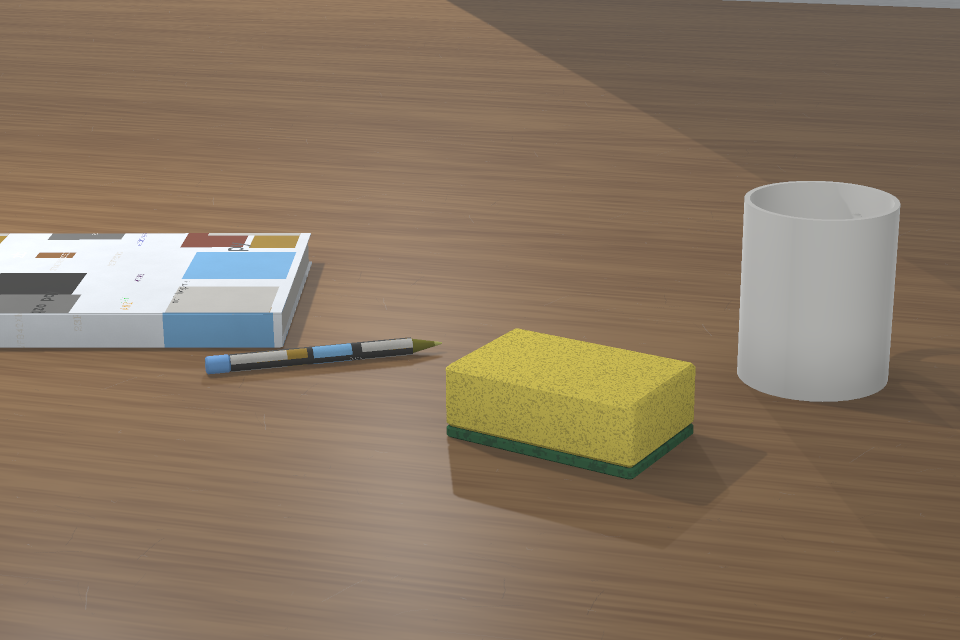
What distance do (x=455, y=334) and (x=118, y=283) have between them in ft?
0.708

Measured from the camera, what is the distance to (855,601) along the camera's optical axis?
2.534 ft

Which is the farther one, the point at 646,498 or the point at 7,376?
the point at 7,376

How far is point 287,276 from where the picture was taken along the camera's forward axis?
1.142m

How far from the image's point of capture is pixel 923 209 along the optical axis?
1.363 metres

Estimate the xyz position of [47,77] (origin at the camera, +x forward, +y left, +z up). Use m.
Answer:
(1.866, 0.447, 0.250)

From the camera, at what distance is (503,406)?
922 mm

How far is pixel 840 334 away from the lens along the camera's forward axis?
97.9 centimetres

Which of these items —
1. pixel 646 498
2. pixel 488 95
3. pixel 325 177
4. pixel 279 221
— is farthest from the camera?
pixel 488 95

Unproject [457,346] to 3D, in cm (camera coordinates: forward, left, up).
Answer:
(108.0, 1.3, -1.6)

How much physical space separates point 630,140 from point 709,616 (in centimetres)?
87.0

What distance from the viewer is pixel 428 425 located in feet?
3.159

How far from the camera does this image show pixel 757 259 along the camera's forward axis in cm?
98.8

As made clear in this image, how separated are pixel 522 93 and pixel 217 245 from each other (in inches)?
24.82

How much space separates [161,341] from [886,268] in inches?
16.74

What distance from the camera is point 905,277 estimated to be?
120.3 centimetres

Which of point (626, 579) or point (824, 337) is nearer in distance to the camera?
point (626, 579)
